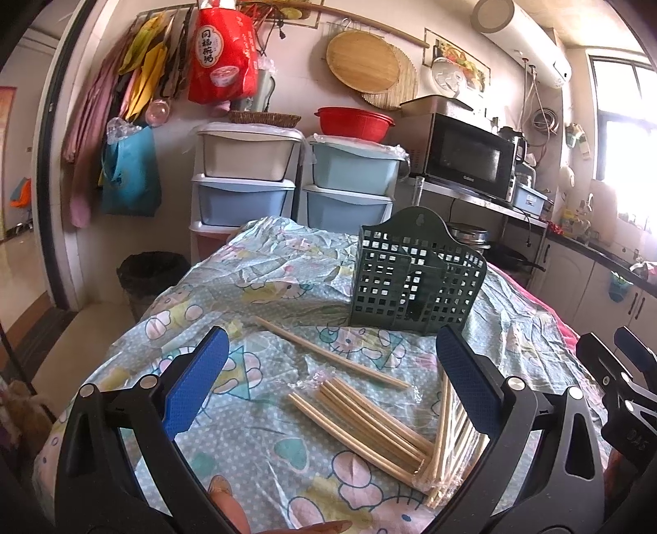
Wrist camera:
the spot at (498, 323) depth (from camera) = 347 millimeters
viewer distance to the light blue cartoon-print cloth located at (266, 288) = 366 millimeters
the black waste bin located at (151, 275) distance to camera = 843 millimeters
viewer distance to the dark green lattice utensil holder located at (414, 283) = 303 millimeters
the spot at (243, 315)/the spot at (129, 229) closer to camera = the spot at (243, 315)
